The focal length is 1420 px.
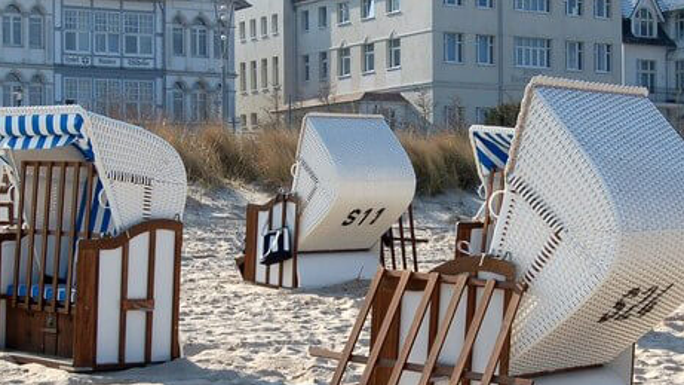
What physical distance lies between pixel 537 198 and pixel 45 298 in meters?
4.75

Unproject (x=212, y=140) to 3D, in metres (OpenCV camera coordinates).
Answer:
(-2.43, -0.98, 26.93)

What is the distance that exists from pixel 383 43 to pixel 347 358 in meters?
47.8

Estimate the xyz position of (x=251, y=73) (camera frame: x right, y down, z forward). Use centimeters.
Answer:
(-393, -516, 6229)

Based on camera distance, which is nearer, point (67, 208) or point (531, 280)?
point (531, 280)

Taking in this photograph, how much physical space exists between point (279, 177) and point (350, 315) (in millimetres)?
13217

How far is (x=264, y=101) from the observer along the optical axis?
6048cm

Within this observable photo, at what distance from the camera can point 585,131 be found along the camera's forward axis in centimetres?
664

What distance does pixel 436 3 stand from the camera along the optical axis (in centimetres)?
5167

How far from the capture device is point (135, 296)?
392 inches

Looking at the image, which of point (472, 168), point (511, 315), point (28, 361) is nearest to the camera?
point (511, 315)

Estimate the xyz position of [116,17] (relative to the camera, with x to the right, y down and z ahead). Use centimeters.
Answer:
(-840, -652, 5362)

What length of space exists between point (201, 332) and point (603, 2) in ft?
153

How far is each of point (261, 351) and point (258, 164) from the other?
16.1 meters

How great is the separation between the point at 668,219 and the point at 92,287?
4.45m

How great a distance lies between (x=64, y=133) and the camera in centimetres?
998

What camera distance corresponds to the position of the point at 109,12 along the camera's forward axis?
5354cm

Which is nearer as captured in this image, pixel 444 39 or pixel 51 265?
pixel 51 265

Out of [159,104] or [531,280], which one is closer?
[531,280]

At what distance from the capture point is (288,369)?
9.90 m

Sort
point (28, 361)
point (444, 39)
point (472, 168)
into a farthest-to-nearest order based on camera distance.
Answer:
point (444, 39)
point (472, 168)
point (28, 361)

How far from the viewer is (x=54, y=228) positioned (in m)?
10.7

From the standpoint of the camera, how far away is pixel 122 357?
983 cm
